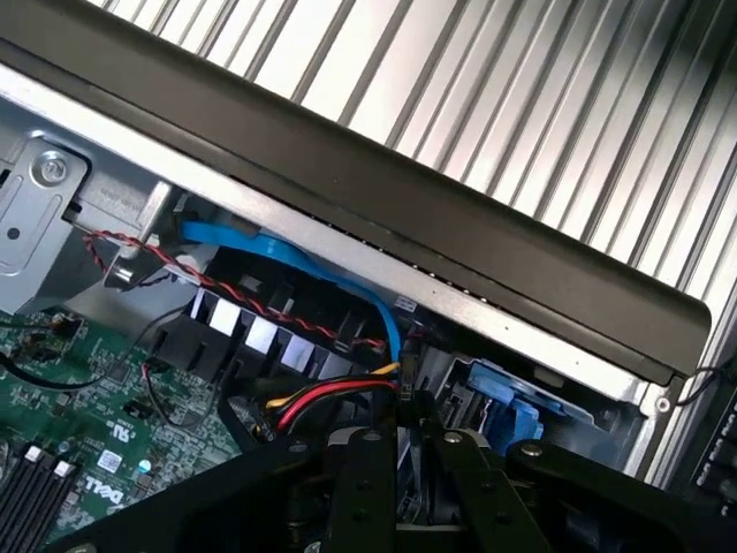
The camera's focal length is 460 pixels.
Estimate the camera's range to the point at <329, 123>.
I'd say 16.7 centimetres.
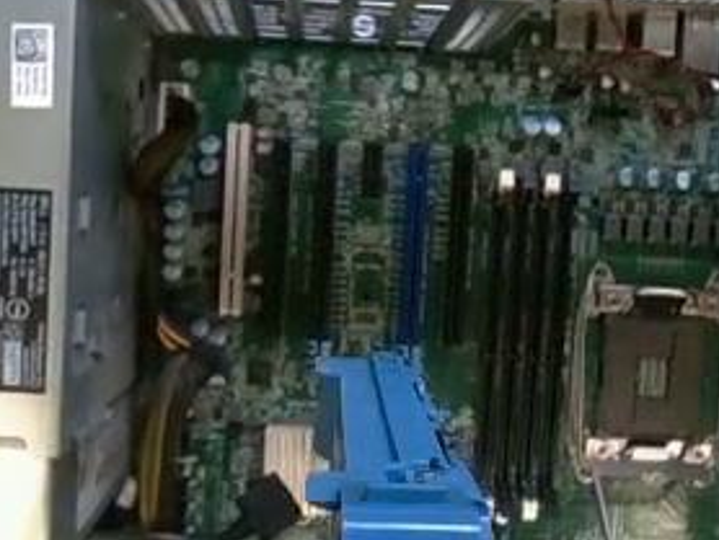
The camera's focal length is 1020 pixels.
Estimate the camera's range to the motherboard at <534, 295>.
I'd say 47.5 centimetres.
